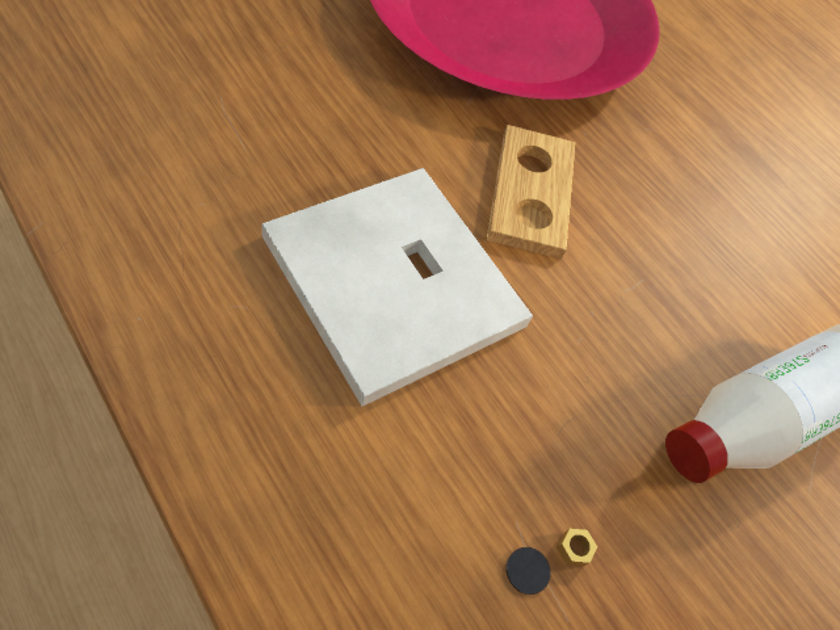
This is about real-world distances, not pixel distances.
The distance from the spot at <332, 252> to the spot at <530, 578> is 0.208 metres.
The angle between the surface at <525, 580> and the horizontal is 0°.
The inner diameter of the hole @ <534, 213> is 0.025 metres.
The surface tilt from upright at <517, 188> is 90°.
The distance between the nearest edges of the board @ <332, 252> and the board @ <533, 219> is 0.014 metres.
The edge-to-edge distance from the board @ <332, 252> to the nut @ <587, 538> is 0.109 metres.
